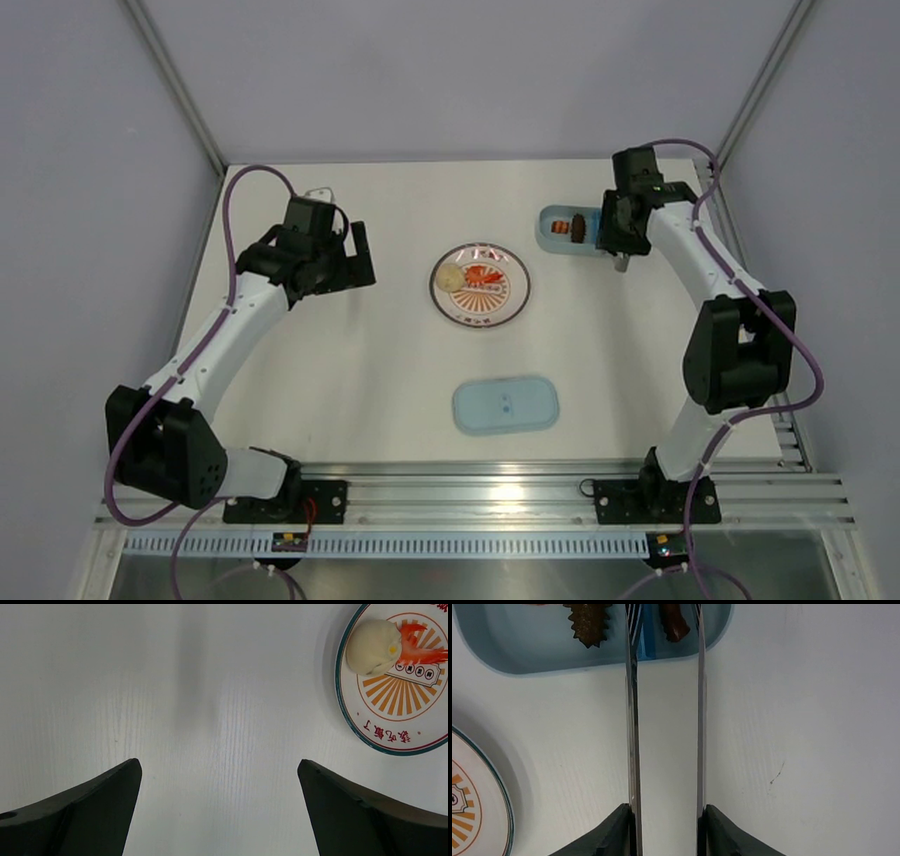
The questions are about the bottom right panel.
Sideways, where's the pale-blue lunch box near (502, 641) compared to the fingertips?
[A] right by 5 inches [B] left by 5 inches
B
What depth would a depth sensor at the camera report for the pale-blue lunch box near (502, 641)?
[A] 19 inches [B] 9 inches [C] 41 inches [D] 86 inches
B
